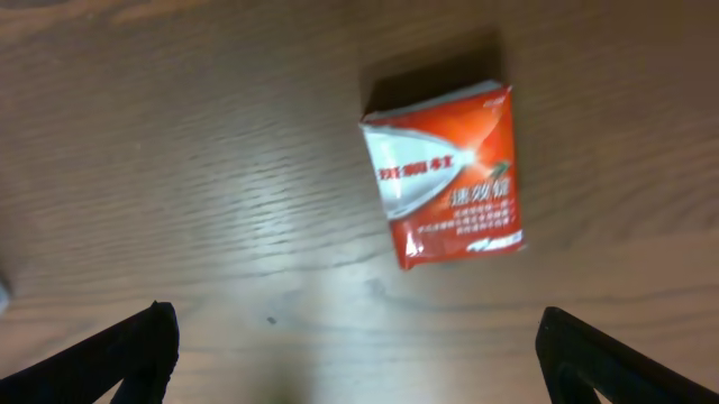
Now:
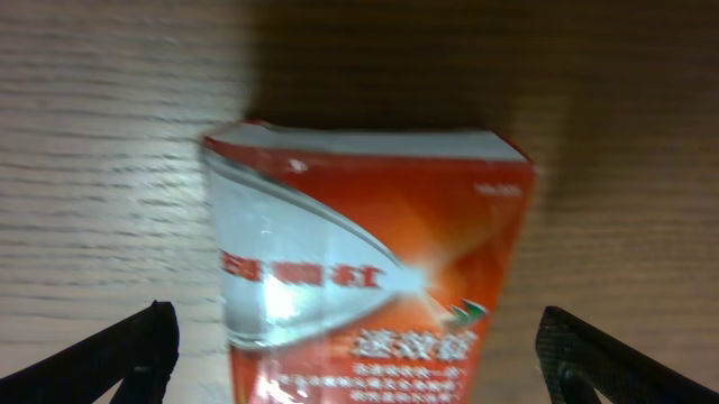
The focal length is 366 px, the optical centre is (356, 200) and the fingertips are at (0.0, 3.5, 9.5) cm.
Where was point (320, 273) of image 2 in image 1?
[425, 166]
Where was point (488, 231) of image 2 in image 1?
[494, 122]
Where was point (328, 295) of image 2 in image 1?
[431, 176]
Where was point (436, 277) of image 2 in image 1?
[479, 152]
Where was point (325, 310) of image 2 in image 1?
[431, 185]
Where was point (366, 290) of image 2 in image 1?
[448, 168]
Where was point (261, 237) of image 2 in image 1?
[395, 156]
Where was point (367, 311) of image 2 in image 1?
[451, 179]
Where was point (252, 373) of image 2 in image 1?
[403, 231]
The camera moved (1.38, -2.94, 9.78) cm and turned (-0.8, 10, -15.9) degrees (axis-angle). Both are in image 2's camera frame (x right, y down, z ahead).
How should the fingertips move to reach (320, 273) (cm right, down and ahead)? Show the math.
In image 1: (425, 166)
Lens distortion: small
Corrected for the turn = (425, 166) rotated by (0.8, -10, 15.9) degrees = (368, 173)
Parallax in y = 173 - 273 = -100 px
Pixels from centre = 173 - 200 = -27 px
Depth = (focal length · move down - pixels from centre · move ahead) / parallax = (366 · (-2.94) - (-27) · 9.78) / (-100) = (-1076.04 - (-264.06)) / (-100) = -811.98 / (-100) = 8.1 cm
Right of the camera = (x - centre x) · depth / focal length = (320 - 356) · 8.1 / 366 = -0.8 cm
Down from the camera = (y - centre y) · depth / focal length = (273 - 200) · 8.1 / 366 = 1.6 cm
From the fingertips = (right, down, depth) - fingertips = (-0.8, 1.6, 8.1) - (0.0, 3.5, 9.5) = (-0.8, -1.9, -1.4) cm
Between the fingers? no
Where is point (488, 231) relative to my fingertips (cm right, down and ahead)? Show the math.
In image 1: (494, 122)
Lens distortion: small
Corrected for the turn = (494, 122) rotated by (0.8, -10, 15.9) degrees = (441, 151)
Parallax in y = 151 - 231 = -80 px
Pixels from centre = 151 - 200 = -49 px
Depth = (focal length · move down - pixels from centre · move ahead) / parallax = (366 · (-2.94) - (-49) · 9.78) / (-80) = (-1076.04 - (-479.22)) / (-80) = -596.82 / (-80) = 7.5 cm
Right of the camera = (x - centre x) · depth / focal length = (488 - 356) · 7.5 / 366 = 2.7 cm
Down from the camera = (y - centre y) · depth / focal length = (231 - 200) · 7.5 / 366 = 0.6 cm
From the fingertips = (right, down, depth) - fingertips = (2.7, 0.6, 7.5) - (0.0, 3.5, 9.5) = (2.7, -2.9, -2.0) cm
Between the fingers? no
